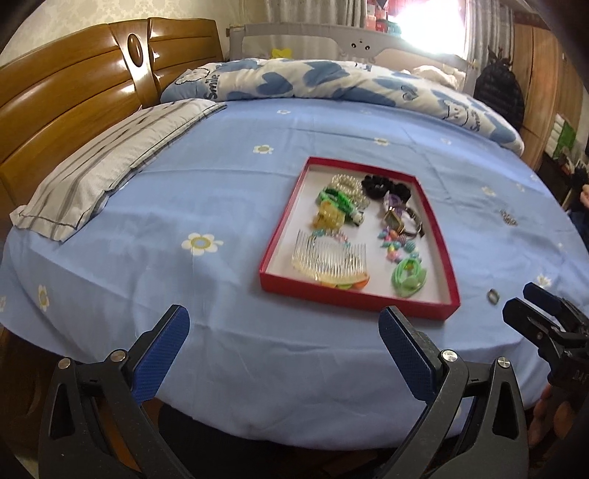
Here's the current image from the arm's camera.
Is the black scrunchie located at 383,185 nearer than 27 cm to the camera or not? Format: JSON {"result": false}
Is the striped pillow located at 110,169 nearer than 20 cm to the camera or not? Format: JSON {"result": false}
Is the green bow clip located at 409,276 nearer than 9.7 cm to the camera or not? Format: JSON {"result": false}
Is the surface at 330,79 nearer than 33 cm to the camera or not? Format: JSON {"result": false}
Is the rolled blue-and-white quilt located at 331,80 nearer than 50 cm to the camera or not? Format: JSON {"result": false}
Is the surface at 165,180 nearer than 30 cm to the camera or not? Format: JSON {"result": false}
